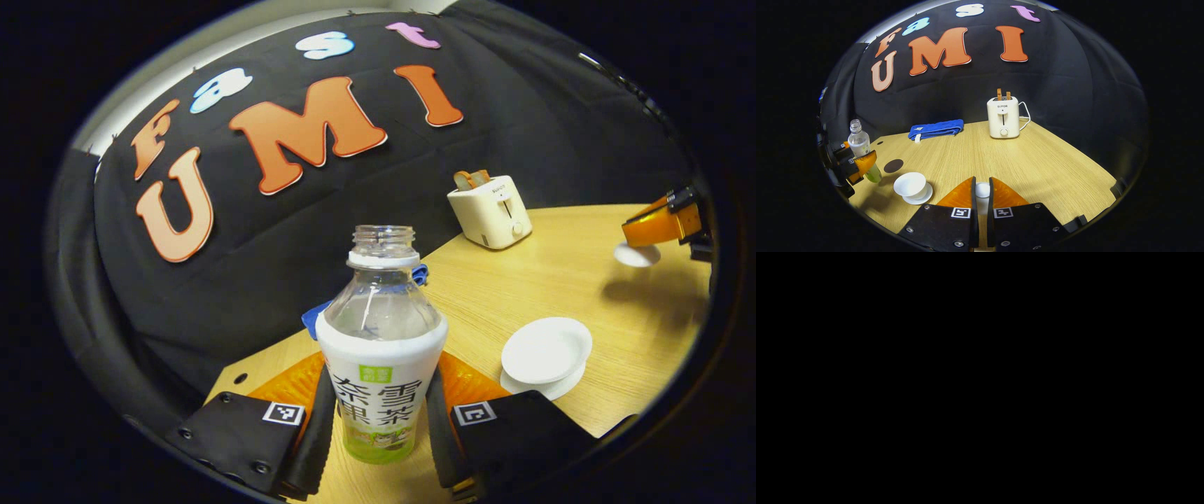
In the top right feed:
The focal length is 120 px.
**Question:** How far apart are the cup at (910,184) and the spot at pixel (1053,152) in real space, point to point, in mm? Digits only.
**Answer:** 389

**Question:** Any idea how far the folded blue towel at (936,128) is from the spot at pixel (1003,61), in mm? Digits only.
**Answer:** 551

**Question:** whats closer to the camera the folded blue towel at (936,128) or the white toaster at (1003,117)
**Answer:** white toaster

